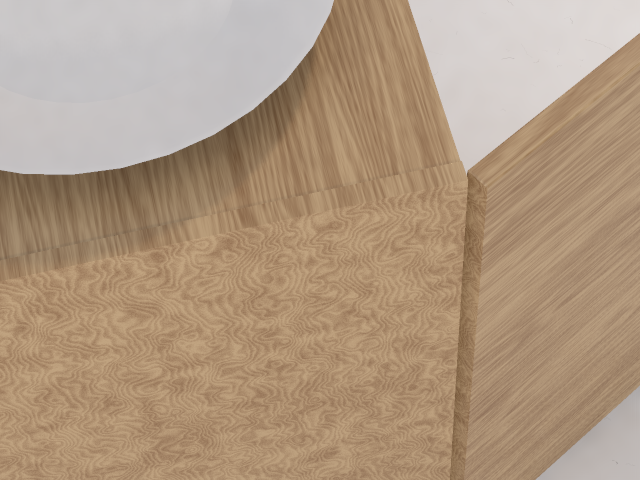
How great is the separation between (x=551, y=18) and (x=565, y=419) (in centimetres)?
45.2

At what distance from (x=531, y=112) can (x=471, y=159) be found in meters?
0.075

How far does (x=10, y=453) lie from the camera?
901mm

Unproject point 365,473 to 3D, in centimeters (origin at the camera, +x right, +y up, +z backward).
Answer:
(3.0, -15.6, -104.4)

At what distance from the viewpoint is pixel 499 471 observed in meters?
1.130

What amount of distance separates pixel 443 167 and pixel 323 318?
12.8 centimetres

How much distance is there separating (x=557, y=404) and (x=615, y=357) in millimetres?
63

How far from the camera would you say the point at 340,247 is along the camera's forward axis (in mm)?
787

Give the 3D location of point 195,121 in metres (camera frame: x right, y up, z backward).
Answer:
(-0.061, 0.058, -0.762)

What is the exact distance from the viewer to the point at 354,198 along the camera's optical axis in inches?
29.80

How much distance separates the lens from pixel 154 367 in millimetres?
851

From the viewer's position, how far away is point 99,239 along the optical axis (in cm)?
75.2

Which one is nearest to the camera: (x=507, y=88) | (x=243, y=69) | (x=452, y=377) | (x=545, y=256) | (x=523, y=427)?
(x=243, y=69)

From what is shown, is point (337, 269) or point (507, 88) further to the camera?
point (507, 88)

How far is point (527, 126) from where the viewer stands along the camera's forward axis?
0.774m

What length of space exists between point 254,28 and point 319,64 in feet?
0.126

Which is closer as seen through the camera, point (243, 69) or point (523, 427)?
point (243, 69)

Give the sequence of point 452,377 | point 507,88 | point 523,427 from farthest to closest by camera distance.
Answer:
point 507,88
point 523,427
point 452,377

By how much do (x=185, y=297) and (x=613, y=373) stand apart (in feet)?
1.581

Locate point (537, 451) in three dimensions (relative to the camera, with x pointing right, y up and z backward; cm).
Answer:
(16.3, -15.8, -116.9)

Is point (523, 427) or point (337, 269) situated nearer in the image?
point (337, 269)

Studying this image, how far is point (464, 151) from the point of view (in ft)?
4.554

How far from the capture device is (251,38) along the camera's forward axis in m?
0.798
